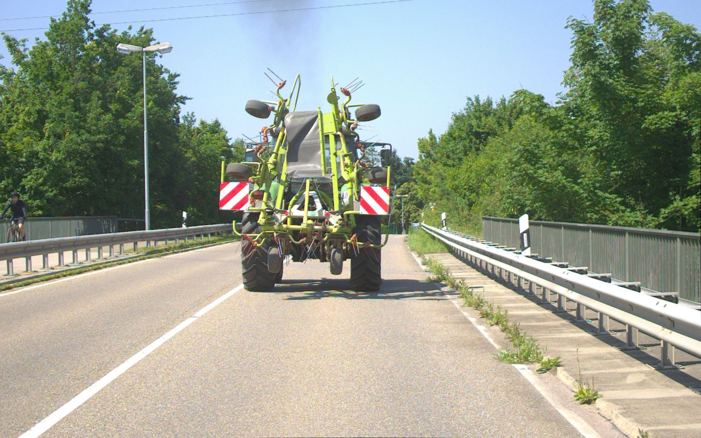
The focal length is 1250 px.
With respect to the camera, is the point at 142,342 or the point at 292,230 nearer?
the point at 142,342

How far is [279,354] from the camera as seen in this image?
1264 cm

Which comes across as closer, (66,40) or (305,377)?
(305,377)

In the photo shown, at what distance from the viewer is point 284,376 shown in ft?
36.2

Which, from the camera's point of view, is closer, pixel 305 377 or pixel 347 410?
pixel 347 410

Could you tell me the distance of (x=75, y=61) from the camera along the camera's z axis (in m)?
54.1

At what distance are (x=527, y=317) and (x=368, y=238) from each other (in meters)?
3.42

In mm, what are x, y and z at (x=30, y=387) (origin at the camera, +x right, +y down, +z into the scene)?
(-2628, 1427, 10362)

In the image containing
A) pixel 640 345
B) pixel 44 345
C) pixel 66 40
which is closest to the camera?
pixel 640 345

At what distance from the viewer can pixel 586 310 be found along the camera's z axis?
14227 mm

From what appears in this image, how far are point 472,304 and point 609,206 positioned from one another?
8150mm

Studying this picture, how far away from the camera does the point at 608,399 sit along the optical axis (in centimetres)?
929

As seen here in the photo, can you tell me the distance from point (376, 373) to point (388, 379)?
17.2 inches

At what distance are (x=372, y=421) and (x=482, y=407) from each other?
1.06m

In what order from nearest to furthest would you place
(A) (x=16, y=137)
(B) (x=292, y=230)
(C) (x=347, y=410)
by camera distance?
(C) (x=347, y=410) → (B) (x=292, y=230) → (A) (x=16, y=137)

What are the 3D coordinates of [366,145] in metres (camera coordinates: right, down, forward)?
(0.28, -1.04, 19.03)

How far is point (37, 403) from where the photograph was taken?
31.4ft

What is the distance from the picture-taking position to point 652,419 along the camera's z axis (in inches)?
331

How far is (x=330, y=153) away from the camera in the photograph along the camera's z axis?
1802 cm

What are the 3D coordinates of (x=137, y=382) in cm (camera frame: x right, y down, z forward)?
(-180, 143, 1069)

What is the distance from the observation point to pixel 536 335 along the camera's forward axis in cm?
1363

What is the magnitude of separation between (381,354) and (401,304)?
19.7 ft

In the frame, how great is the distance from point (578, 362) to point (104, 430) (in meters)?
4.79
